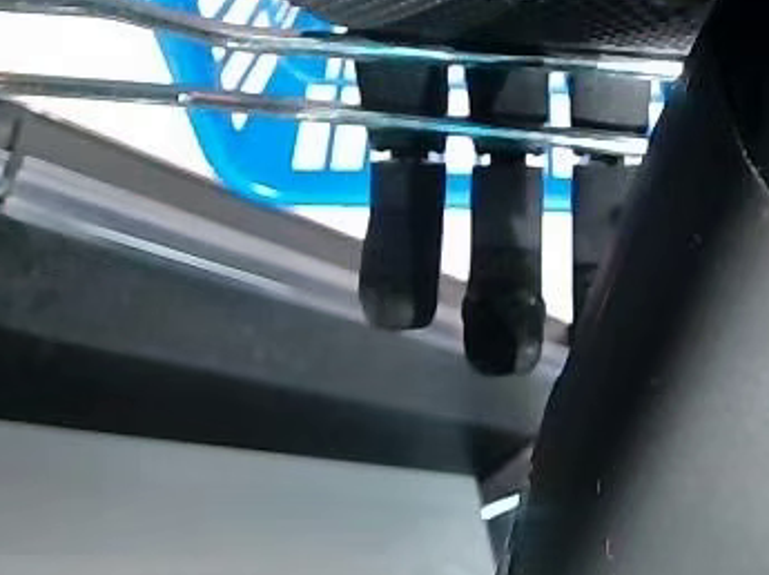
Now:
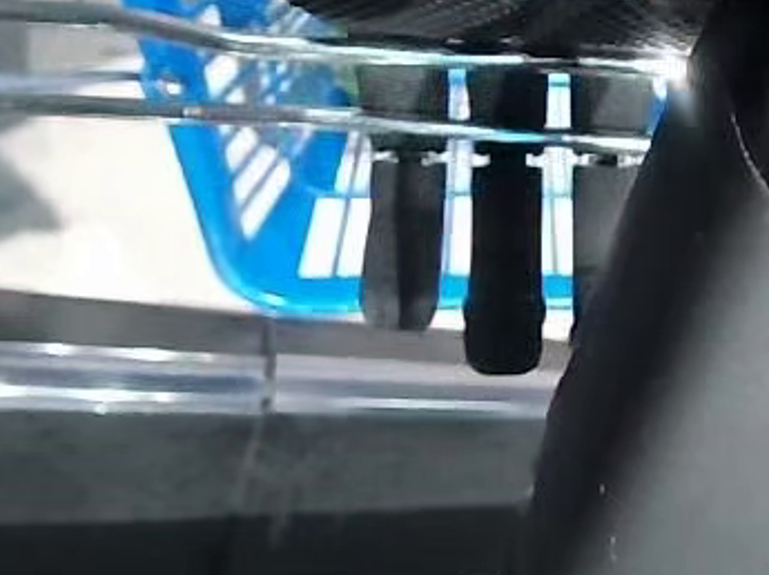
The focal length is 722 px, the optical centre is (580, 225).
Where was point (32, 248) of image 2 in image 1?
out of view
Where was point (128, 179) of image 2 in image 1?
out of view
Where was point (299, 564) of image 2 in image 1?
out of view
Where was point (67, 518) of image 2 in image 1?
out of view
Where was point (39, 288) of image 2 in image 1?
out of view
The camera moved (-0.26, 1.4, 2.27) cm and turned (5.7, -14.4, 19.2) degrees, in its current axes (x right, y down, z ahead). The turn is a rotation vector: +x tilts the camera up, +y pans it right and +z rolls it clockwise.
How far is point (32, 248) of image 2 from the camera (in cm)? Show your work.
Same point in image 1: out of view, so can't triangulate
Depth ≈ 60.6 cm
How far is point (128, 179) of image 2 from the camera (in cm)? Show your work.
Same point in image 1: out of view, so can't triangulate
Depth ≈ 60.8 cm
